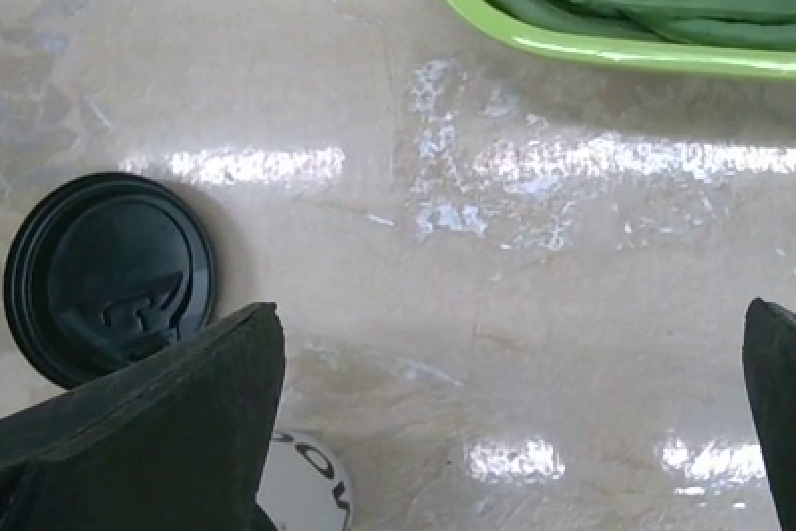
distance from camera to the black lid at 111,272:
33.7cm
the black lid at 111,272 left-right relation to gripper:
left
